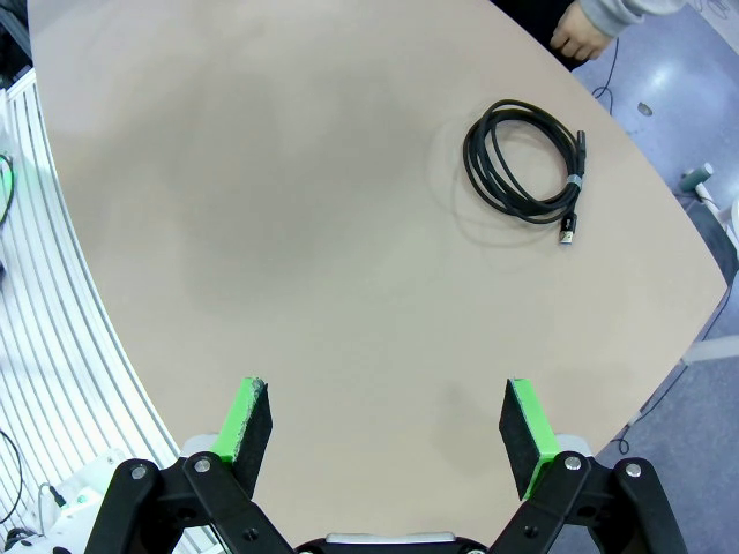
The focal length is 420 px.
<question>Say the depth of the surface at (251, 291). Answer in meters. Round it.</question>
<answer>about 0.37 meters</answer>
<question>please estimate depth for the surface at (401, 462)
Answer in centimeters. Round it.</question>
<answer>about 34 centimeters</answer>
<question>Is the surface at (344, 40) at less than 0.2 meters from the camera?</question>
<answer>no</answer>
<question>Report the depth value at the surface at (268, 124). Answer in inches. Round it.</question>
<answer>about 16 inches</answer>
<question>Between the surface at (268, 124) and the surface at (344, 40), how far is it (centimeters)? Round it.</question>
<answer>about 15 centimeters</answer>
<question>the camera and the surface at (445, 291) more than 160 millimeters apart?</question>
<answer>yes</answer>
